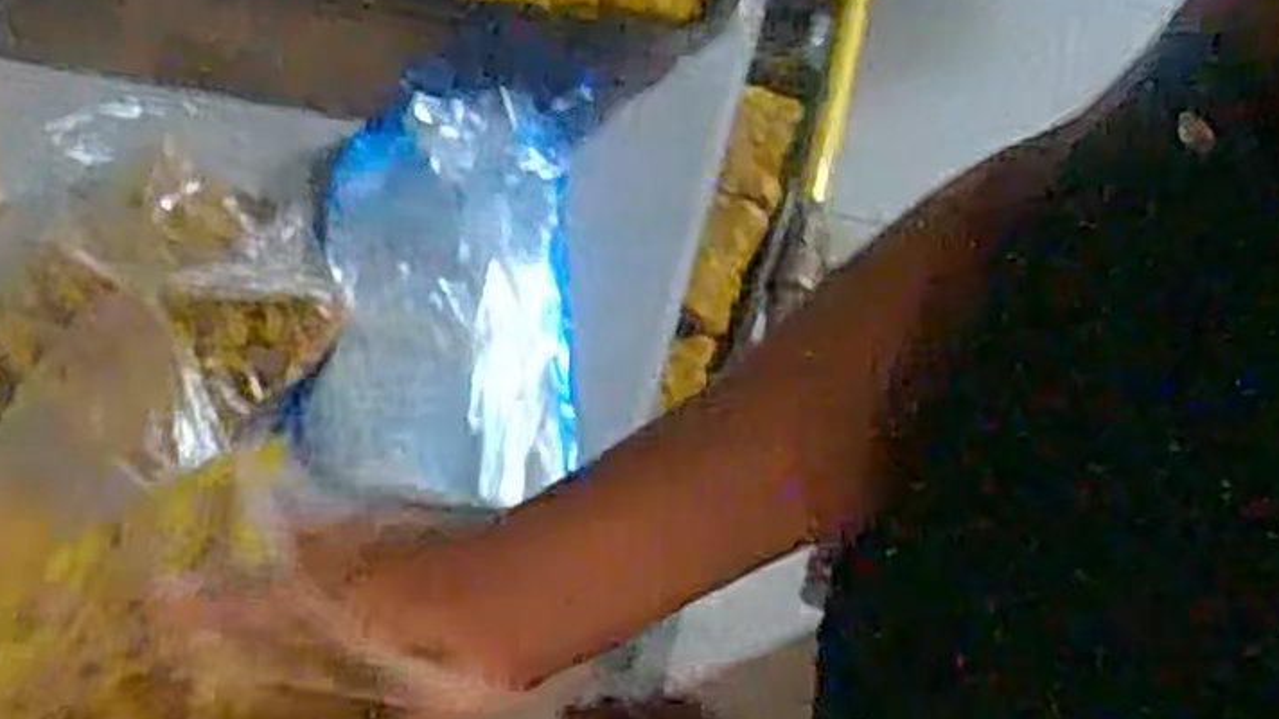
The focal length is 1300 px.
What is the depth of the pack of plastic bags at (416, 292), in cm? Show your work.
Edge pixels: (437, 92), (437, 504)
Actual size ≈ 19.3 cm
Apparent size = 504 − 92 = 412 px
Distance from the camera = focal length × actual size ÷ apparent size = 1300 × 19.3 ÷ 412 = 60.9 cm
